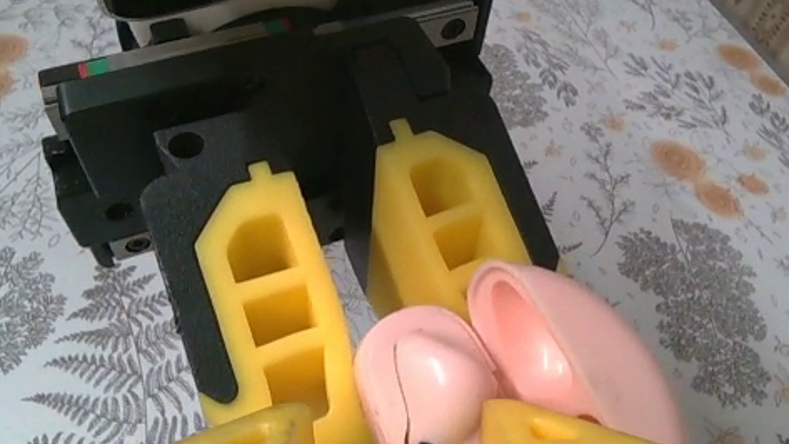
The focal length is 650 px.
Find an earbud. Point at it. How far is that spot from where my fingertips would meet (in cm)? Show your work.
Where the fingertips would meet: at (398, 433), depth: about 9.3 cm
Earbud: at (446, 384), depth: about 9.3 cm
Ahead = object depth - fingertip depth = 9.3 - 9.3 = 0.0 cm
Right of the fingertips: about 0.7 cm
Down from the fingertips: about -0.7 cm
Total distance = sqrt(ahead^2 + right^2 + down^2) = sqrt(0.0^2 + 0.7^2 + (-0.7)^2) = 1.0 cm
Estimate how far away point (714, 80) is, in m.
0.556
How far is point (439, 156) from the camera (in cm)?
12.0
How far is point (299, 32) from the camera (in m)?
0.129
